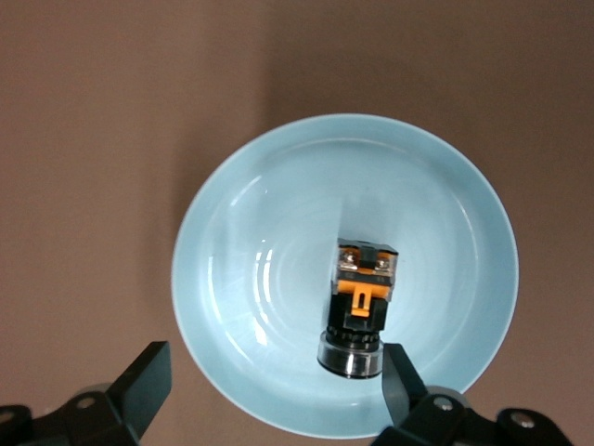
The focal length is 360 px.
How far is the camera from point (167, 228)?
205mm

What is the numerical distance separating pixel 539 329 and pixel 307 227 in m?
0.154

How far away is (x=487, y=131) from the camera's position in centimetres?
19.0

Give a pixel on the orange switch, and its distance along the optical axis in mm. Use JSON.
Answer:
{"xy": [360, 308], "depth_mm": 174}

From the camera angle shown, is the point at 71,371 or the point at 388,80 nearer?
the point at 388,80

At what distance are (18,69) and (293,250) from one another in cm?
17.3

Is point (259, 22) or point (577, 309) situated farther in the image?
point (577, 309)

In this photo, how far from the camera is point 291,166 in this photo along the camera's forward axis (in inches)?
7.47

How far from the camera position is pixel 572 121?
18.8 cm

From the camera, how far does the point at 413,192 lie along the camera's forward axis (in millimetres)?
190

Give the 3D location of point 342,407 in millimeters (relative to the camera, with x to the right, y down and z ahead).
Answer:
(26, 110, 218)

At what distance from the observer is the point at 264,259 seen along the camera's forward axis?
203mm

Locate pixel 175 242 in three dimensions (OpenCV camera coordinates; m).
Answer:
(-0.071, 0.009, 0.207)

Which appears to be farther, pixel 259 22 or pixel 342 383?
pixel 342 383

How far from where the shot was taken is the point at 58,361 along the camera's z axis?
226 millimetres

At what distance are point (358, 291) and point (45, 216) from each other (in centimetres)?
18.1

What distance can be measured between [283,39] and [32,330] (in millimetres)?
227

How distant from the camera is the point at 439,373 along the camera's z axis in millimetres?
212
